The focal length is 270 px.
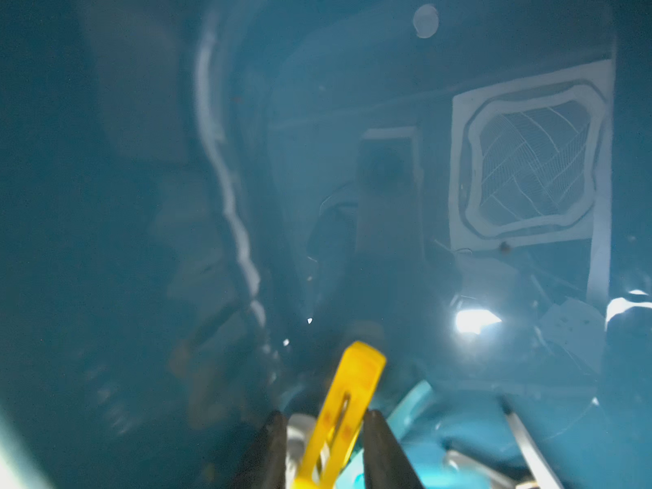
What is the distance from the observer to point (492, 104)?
2.83 inches

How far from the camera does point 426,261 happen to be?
0.086m

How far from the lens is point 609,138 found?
6.9 centimetres

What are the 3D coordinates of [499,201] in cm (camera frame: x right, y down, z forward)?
(4.9, -1.1, 7.8)

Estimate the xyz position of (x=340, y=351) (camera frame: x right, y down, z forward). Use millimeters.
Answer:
(6, 37, 101)

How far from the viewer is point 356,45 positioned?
75 millimetres

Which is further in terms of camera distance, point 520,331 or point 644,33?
point 520,331

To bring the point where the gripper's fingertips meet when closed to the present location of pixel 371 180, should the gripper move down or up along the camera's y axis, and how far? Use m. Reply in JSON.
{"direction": "up", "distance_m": 0.072}

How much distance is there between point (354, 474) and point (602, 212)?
113 mm

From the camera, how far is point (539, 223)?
0.252 ft

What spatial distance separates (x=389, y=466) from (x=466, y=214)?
0.216ft

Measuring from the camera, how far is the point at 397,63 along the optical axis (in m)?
0.074

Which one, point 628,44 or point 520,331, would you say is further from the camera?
point 520,331

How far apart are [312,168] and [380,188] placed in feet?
0.072

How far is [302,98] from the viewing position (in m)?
0.081

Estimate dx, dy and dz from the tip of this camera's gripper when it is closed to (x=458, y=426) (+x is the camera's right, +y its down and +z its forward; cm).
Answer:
(4.8, 0.9, 0.6)

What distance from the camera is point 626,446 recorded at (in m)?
0.089

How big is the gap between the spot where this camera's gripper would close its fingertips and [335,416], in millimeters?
3

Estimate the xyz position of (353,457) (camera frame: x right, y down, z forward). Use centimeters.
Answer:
(1.0, 7.4, 9.9)

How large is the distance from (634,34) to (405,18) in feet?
0.167

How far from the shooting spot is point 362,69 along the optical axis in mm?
76

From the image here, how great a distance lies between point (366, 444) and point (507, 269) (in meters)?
0.065
